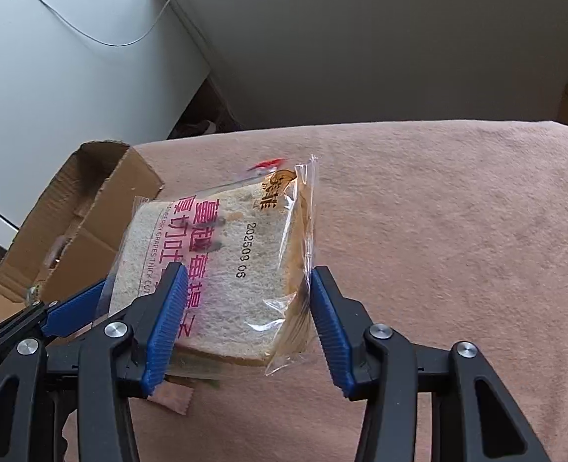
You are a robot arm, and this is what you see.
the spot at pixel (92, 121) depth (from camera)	45.7 cm
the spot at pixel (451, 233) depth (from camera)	19.0 cm
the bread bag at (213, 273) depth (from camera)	11.6 cm
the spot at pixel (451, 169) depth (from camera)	21.0 cm
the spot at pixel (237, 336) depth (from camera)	10.6 cm
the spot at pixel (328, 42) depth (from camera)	58.7 cm
